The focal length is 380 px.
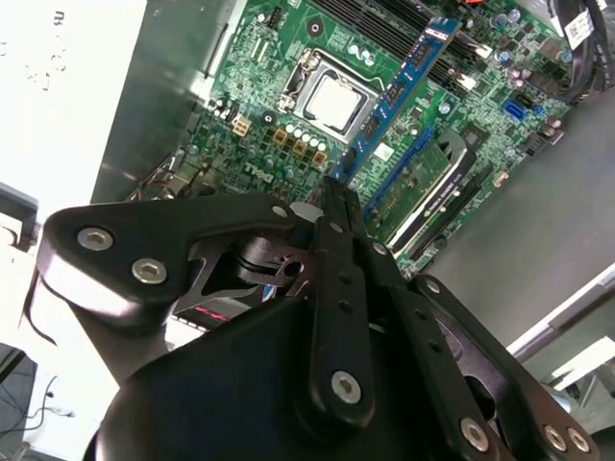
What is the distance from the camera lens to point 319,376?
0.065 meters

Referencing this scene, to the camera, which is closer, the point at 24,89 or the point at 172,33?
the point at 24,89

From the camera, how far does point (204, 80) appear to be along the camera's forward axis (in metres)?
0.293

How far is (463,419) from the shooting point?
0.228ft

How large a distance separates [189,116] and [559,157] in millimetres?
282

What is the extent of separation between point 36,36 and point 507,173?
318 millimetres

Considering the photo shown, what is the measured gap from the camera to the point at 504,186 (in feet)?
1.028

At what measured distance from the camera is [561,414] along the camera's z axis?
91 mm

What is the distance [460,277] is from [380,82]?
0.169 metres

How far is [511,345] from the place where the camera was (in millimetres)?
210

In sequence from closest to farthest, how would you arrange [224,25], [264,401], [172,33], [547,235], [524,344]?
[264,401] < [172,33] < [524,344] < [547,235] < [224,25]

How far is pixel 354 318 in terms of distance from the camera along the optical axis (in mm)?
83

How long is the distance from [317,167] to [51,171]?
0.639ft

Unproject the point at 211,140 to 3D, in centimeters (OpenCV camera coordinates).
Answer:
(-7.9, -7.3, 31.8)

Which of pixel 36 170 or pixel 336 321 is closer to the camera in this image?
pixel 336 321

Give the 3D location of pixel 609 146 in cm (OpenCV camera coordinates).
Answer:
(19.1, -5.1, 23.7)

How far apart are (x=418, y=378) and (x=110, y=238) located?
69 millimetres

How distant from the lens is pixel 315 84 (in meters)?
0.285

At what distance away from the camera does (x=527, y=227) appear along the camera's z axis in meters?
0.268

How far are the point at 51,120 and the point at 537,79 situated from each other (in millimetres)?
295

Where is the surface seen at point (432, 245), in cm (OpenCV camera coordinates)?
(11.7, 1.7, 35.3)

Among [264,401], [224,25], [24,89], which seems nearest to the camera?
[264,401]

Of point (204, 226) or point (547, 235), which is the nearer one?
point (204, 226)
